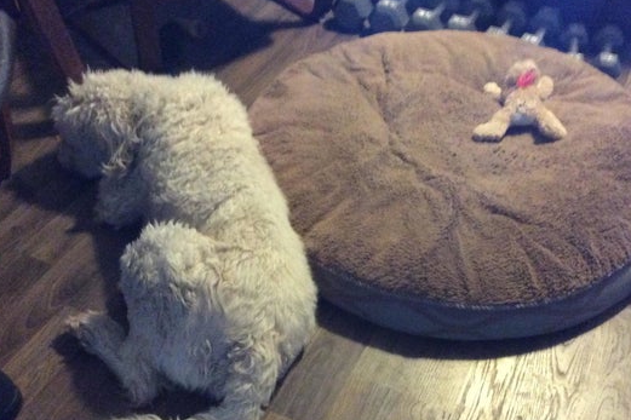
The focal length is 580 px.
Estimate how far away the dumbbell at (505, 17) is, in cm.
200.8
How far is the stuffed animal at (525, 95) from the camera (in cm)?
153.5
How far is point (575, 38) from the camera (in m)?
1.97
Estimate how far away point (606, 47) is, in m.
1.96
